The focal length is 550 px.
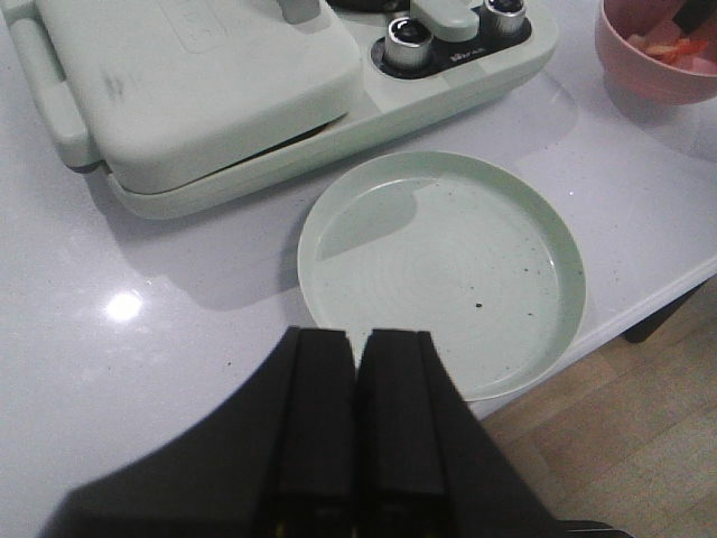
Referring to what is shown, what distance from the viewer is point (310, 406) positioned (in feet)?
0.288

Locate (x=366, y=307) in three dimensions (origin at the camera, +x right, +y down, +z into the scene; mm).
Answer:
(5, 40, 349)

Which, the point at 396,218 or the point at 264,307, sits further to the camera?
the point at 396,218

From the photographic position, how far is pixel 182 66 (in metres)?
0.321

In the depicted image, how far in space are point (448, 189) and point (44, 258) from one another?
279mm

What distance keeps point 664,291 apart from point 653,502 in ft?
2.822

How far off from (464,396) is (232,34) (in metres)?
0.254

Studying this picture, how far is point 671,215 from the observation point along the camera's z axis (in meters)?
0.410

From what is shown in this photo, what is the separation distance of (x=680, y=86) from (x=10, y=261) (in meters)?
0.491

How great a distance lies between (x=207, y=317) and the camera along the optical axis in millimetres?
345

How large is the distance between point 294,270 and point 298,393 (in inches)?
10.93

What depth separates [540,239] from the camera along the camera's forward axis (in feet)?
1.257

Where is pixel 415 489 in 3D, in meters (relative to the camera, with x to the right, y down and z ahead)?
(0.007, 0.031, 0.070)

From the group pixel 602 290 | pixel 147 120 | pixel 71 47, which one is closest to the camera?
pixel 147 120

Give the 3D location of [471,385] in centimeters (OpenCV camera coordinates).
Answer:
(6.6, 8.3, 32.6)

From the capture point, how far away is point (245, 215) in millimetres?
387

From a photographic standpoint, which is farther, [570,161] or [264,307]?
[570,161]

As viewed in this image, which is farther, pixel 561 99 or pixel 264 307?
pixel 561 99

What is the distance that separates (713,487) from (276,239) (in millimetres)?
1094

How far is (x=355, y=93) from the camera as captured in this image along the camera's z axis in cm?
34.5

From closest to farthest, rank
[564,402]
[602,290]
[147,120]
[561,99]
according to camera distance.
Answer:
[147,120], [602,290], [561,99], [564,402]

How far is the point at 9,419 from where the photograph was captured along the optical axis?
306mm

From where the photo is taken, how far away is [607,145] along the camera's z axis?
1.460 feet
